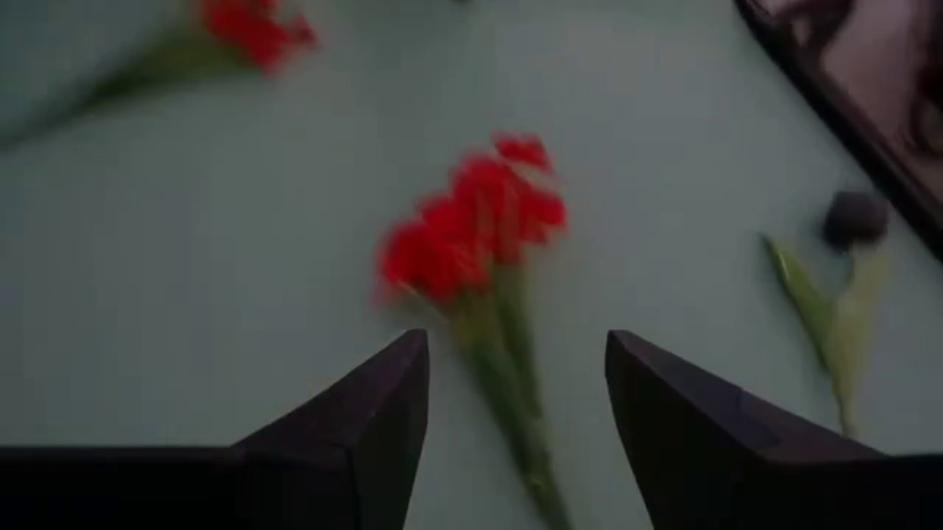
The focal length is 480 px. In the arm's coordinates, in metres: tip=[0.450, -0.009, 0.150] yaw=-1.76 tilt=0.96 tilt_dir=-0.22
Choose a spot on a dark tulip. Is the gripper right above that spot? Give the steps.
Dark tulip: pixel (856, 220)
Where the gripper would land: (480, 477)
Gap right in the image ≈ 0.248 m
Gap up in the image ≈ 0.156 m
Image right, in the arm's axes = (cos(yaw), sin(yaw)) = (cos(-1.76), sin(-1.76)) = (-0.188, -0.982)
Image up, in the arm's axes = (-sin(yaw), cos(yaw)) = (0.982, -0.188)
Move = gap right · image right + gap up · image up = 0.248 · (-0.188, -0.982) + 0.156 · (0.982, -0.188) = (0.107, -0.273) m
Target = tip + move = (0.450, -0.009) + (0.107, -0.273) = (0.557, -0.282) m
Length of the move = √(0.107² + (-0.273)²) = 0.293 m
Lined up (within 0.02 m)? 0.293 ≥ 0.02, so no
